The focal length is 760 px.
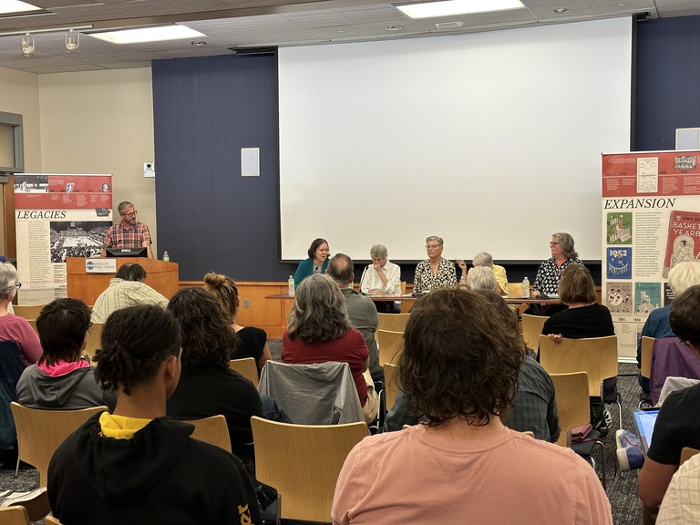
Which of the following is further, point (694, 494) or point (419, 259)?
point (419, 259)

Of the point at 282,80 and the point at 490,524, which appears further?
the point at 282,80

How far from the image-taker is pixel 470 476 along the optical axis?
134cm

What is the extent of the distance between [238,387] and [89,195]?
8.33 meters

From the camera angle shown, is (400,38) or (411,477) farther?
(400,38)

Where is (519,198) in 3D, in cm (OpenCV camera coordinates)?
(202, -77, 903)

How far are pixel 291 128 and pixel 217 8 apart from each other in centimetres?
255

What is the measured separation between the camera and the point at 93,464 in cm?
164

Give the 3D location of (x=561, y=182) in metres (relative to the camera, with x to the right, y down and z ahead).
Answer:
(2.47, -0.93, 8.84)

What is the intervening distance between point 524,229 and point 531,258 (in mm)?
359

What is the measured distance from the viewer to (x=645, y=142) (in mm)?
8641

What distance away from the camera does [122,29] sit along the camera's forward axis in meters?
8.95

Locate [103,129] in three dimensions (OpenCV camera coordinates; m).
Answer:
(-3.67, -1.98, 11.26)

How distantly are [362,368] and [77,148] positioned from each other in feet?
29.2

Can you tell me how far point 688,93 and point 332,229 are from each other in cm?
451

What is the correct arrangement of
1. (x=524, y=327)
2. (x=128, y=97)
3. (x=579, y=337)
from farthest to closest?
1. (x=128, y=97)
2. (x=524, y=327)
3. (x=579, y=337)

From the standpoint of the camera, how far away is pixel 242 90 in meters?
10.4

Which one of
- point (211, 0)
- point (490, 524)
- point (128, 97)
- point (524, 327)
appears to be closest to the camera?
point (490, 524)

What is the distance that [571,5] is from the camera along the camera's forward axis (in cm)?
791

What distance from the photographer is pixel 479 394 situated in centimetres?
140

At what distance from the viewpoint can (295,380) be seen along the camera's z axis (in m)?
3.55

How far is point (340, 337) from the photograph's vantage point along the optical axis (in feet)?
12.6

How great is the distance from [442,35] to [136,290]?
5.12 metres
